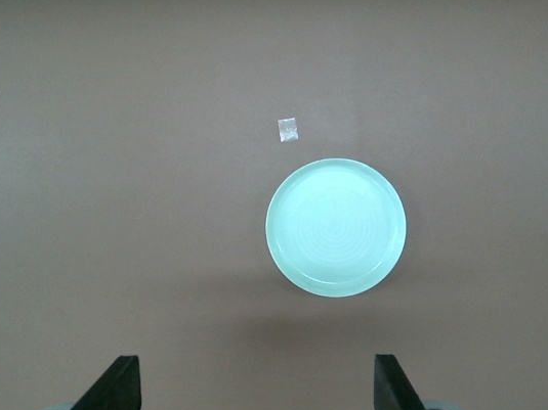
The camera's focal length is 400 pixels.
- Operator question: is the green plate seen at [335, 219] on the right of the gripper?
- Yes.
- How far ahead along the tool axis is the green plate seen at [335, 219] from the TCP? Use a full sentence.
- The along-axis distance from the fingertips to the green plate seen at [335, 219] works out to 37.0 centimeters.
